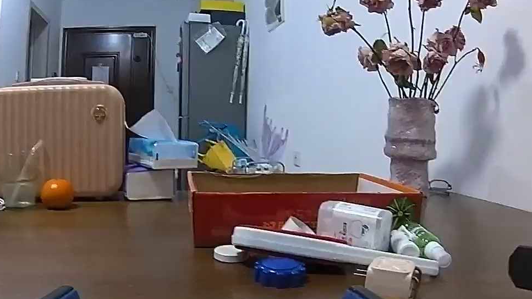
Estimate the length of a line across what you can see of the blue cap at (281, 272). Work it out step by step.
True span ≈ 5.1 cm
Endpoints: (254, 270), (306, 275)
Span in pixels = sqrt((306 - 254)^2 + (275 - 270)^2) = 52 px
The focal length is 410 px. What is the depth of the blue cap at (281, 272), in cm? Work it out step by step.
Distance = focal length * true span / span in pixels = 410 * 5.1 / 52 = 40.2 cm
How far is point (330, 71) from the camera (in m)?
1.83
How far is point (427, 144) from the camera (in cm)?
87.8
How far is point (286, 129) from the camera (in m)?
2.47
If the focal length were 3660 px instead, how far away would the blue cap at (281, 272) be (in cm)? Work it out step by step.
Distance = focal length * true span / span in pixels = 3660 * 5.1 / 52 = 359.0 cm
